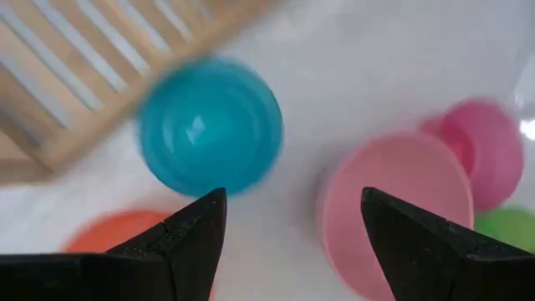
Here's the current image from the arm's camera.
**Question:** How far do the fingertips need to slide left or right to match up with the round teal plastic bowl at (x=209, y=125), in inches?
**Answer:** From here, 2.8 inches to the left.

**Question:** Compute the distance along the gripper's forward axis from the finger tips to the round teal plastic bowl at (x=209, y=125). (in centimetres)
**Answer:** Looks like 16.2 centimetres.

